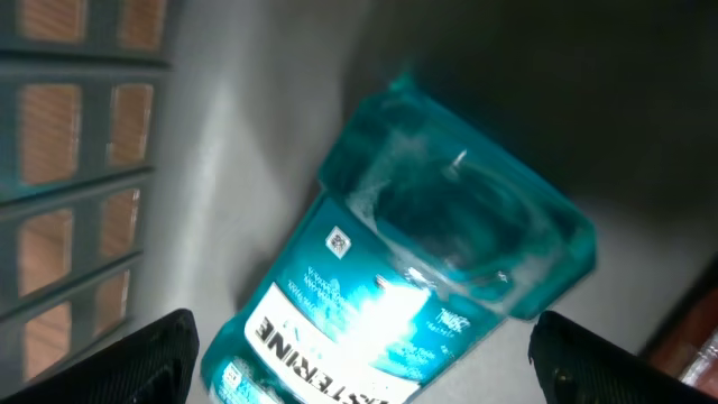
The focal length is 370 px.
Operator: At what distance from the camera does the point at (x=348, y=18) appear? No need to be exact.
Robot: 12 centimetres
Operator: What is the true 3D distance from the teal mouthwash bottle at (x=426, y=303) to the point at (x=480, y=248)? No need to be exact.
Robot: 2 centimetres
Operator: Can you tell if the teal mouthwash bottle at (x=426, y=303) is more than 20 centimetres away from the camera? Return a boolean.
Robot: false
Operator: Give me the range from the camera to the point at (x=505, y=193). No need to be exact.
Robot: 10 centimetres
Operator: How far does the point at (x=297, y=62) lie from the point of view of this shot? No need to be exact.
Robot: 12 centimetres
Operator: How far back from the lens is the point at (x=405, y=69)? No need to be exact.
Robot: 12 centimetres
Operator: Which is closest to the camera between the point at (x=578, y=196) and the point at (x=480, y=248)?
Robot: the point at (x=480, y=248)
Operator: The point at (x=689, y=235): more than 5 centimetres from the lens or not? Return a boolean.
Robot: true
